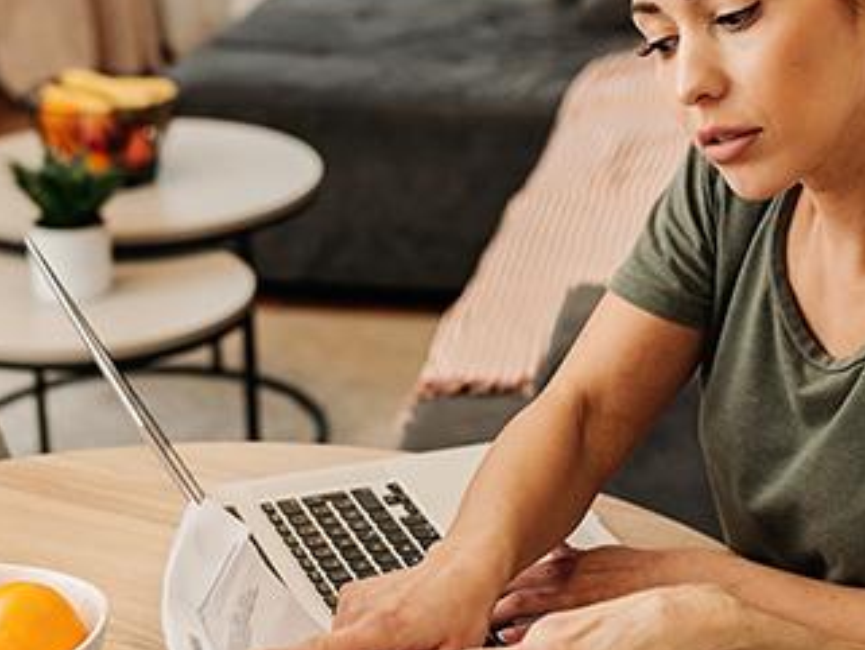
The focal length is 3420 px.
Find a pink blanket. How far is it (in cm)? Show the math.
Pixel: (561, 227)
Edge pixels: (451, 395), (656, 68)
Size in the image = √((656 − 451)² + (395 − 68)²) = 386 px
Real size ≈ 55.4 cm
Depth = focal length × real size / size in the image = 3420 × 55.4 / 386 = 490.8 cm
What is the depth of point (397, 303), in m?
5.722
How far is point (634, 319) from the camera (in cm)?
315.4
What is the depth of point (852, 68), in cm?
297.0
